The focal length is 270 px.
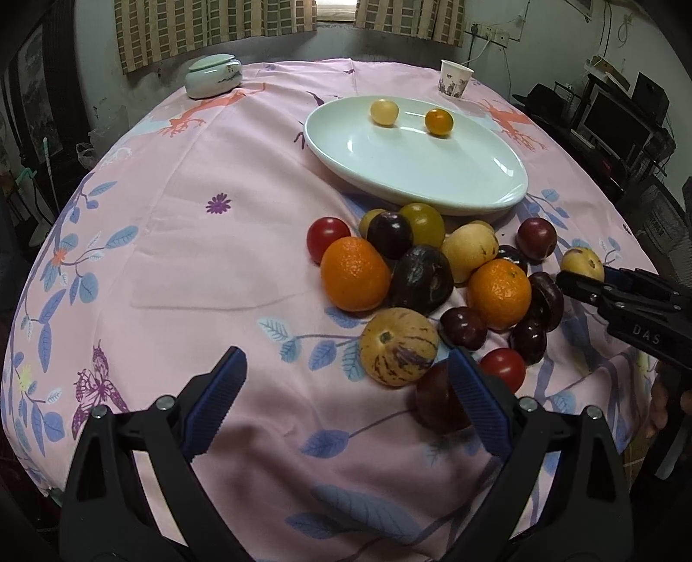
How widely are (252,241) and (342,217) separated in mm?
75

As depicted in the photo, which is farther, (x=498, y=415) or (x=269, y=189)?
(x=269, y=189)

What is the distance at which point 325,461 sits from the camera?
108mm

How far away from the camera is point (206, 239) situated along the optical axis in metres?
0.197

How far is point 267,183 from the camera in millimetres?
239

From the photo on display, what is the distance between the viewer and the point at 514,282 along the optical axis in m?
0.142

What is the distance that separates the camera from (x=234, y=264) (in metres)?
0.184

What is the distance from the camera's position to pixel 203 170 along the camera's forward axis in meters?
0.252

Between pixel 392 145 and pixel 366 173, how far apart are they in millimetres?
74

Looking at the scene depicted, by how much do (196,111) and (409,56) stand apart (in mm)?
1032

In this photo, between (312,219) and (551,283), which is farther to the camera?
(312,219)

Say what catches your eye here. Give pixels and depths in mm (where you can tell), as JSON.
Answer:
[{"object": "pink flowered cloth", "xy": [194, 241], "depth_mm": 195}, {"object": "lidded ceramic jar", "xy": [213, 74], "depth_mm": 384}, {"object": "striped yellow melon", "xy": [582, 265]}, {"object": "small orange fruit", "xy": [439, 123], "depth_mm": 289}, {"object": "pale yellow fruit", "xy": [384, 113], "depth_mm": 292}, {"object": "paper cup", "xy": [454, 78], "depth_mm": 401}]

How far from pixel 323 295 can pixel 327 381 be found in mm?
56

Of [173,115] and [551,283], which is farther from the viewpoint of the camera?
[173,115]

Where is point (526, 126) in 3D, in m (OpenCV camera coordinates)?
(0.374, -0.307, 0.395)

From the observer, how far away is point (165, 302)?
161mm

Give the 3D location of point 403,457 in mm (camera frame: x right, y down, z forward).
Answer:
(28, 90, 106)

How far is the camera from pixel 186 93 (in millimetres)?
443
